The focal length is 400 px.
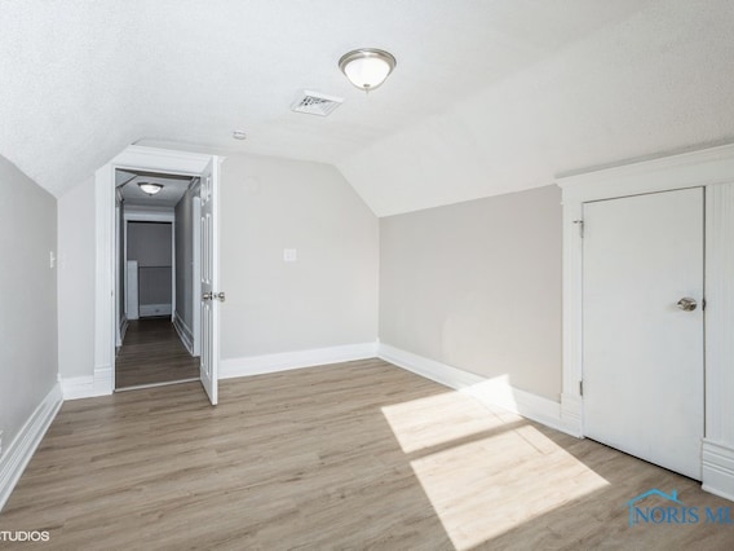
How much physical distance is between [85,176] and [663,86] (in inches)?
163

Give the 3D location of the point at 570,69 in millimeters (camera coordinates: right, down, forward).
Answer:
(1105, -1121, 2243)

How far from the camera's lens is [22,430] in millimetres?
2359

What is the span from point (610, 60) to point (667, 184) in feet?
2.79

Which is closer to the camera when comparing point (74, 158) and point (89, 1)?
point (89, 1)

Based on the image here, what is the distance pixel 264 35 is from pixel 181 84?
0.82 metres

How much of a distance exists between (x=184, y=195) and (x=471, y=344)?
5076mm

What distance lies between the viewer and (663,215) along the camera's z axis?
2.47 m

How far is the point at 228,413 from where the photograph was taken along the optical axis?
323 cm

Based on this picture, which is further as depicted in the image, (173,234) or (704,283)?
(173,234)

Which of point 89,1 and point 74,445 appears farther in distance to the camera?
point 74,445

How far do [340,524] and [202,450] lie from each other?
3.84 ft

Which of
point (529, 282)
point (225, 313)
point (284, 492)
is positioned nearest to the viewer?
point (284, 492)

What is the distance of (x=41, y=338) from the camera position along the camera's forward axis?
2.86 meters

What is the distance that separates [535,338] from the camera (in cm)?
324

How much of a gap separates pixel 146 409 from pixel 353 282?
2.59 m

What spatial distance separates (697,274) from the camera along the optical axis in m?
2.34

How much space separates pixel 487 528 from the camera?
1911mm

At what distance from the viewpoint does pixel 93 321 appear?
3.55 m

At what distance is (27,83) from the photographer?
1556 mm

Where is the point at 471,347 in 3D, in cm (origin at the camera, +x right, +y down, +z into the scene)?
(97, 67, 383)

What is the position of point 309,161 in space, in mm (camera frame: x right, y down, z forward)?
(-657, -1300, 4581)

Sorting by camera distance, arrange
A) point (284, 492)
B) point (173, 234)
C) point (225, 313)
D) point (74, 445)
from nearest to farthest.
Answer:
point (284, 492) → point (74, 445) → point (225, 313) → point (173, 234)
